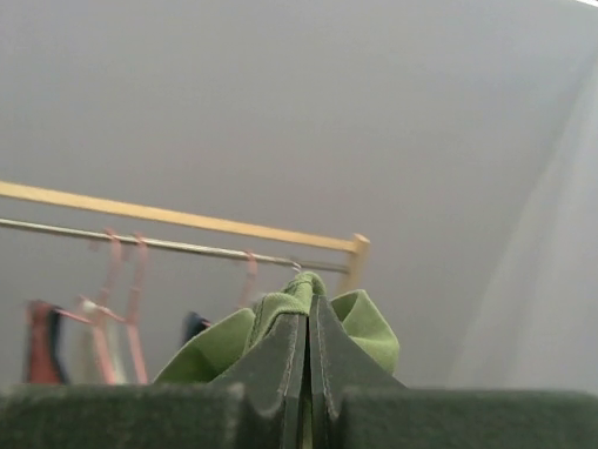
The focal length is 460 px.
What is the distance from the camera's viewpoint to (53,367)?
1.775 feet

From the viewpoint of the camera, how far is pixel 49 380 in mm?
538

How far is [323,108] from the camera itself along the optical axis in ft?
2.37

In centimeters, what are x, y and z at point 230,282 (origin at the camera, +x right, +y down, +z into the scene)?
(-11.7, 10.1, 79.7)

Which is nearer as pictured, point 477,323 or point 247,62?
point 247,62

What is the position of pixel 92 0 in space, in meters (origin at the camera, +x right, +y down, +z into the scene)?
(-0.298, -0.323, 0.686)

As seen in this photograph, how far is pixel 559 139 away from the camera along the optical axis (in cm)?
73.1

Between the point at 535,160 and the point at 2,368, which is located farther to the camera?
the point at 2,368

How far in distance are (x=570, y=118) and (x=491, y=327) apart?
36.4 cm

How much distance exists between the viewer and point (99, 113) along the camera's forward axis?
718mm

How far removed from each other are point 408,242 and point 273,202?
23.6cm

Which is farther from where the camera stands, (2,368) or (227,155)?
(2,368)

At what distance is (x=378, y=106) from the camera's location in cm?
72.2

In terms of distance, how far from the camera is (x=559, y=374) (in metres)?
0.62

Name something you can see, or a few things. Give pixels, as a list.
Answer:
- green cloth (367, 324)

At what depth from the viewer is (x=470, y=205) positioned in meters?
0.76

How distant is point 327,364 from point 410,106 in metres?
0.69

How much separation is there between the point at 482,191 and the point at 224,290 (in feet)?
1.53
